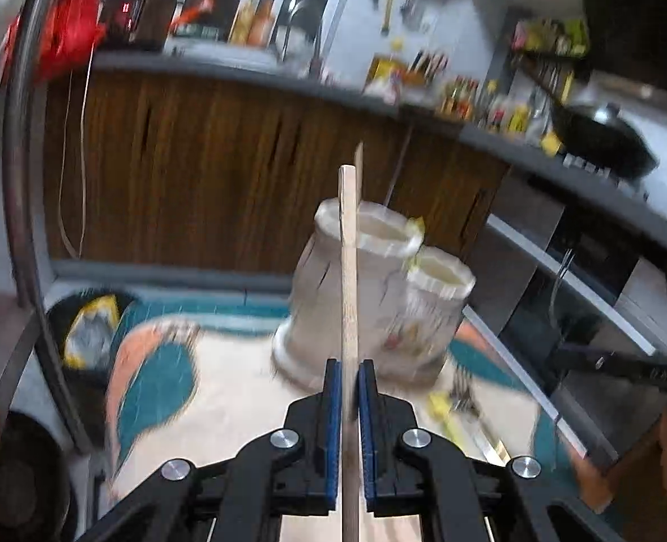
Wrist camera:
Q: Who's farther from the camera here, the spot at pixel column 394, row 533 or the pale wooden chopstick at pixel column 349, row 278? Format: JSON
A: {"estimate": "spot at pixel column 394, row 533"}
Q: How far from the camera would you say the spot at pixel column 57, row 284 is in cm? Round it. Format: JSON
A: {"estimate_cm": 99}
Q: Farther one, the spot at pixel column 246, row 401 or the spot at pixel column 253, row 246? Format: JSON
A: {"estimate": "spot at pixel column 253, row 246"}
Q: How far does the camera sit from the spot at pixel column 175, row 256 in cm? Round it. Format: JSON
A: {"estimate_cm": 112}
Q: camera distance: the spot at pixel column 77, row 206 less than the spot at pixel column 176, row 22? Format: JSON
A: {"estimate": true}
Q: Please determine how far apart the spot at pixel column 253, row 246 and the spot at pixel column 176, row 22 are. I need it in cm. Round it. Format: JSON
A: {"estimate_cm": 114}
Q: Next, the distance between the pale wooden chopstick at pixel column 349, row 278 and the spot at pixel column 57, row 284. I need it in cm. Round it. Format: JSON
A: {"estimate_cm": 134}
